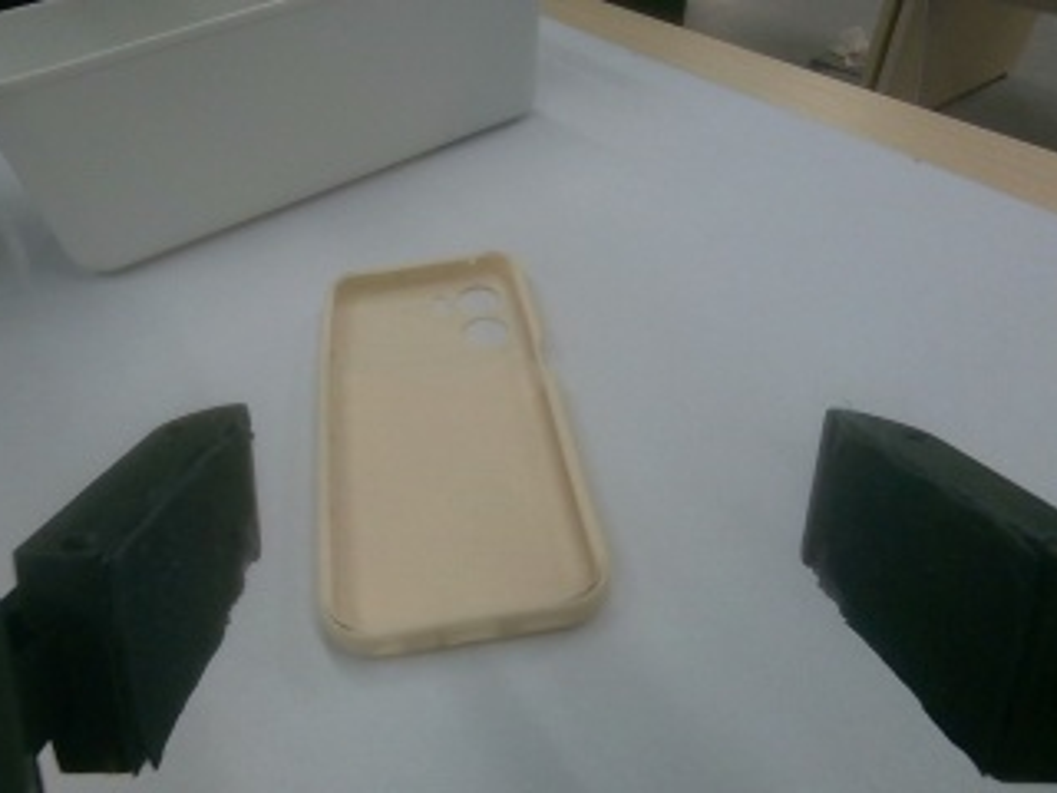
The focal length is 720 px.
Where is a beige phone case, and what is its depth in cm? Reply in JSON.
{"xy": [450, 454], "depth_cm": 24.2}
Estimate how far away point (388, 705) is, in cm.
18.7
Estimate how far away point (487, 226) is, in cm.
33.9
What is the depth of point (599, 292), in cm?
29.8
